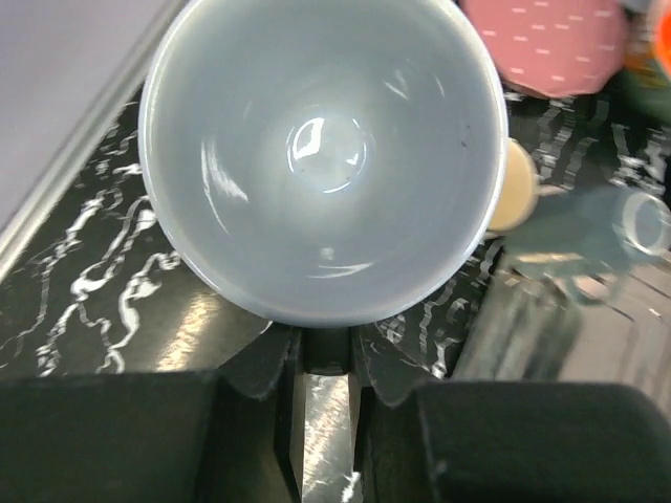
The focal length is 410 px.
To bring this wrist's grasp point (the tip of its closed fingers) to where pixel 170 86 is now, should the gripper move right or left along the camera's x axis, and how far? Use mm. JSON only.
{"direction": "left", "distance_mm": 37}

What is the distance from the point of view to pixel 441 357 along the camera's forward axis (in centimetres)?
39.0

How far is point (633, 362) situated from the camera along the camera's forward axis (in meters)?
0.42

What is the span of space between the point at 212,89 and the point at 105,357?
0.32 meters

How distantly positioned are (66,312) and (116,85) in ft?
0.69

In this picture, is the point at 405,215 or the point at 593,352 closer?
the point at 405,215

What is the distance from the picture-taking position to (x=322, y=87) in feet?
0.38

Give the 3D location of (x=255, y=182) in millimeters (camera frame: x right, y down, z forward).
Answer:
(-24, -21, 120)

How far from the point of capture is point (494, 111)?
0.321ft

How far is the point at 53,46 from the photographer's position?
323 millimetres

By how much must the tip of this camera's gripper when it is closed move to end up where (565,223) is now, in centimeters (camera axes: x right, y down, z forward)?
(19.3, -4.6, 19.0)

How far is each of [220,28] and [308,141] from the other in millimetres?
41

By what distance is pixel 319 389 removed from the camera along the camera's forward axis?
1.203 ft

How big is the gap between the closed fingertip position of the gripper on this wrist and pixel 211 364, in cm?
24.3

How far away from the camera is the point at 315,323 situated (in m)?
0.10

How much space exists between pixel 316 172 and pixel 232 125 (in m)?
0.03

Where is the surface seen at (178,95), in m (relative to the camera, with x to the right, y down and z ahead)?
(-0.038, -0.038, 0.096)

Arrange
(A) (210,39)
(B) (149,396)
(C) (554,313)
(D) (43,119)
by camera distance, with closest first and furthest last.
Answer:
(B) (149,396) → (A) (210,39) → (D) (43,119) → (C) (554,313)

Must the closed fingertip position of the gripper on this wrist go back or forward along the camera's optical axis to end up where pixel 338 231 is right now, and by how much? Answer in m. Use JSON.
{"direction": "back", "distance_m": 0.027}

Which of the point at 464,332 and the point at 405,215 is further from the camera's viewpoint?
the point at 464,332

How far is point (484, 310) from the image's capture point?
0.40 metres

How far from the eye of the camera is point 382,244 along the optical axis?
11.6 centimetres

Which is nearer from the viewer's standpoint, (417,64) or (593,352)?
(417,64)

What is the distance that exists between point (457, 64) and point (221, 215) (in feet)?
0.23

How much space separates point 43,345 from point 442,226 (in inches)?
14.26

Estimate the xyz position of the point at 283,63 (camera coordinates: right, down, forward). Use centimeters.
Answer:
(-1.4, -5.1, 10.8)

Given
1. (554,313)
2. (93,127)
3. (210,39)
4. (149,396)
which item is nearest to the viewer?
(149,396)
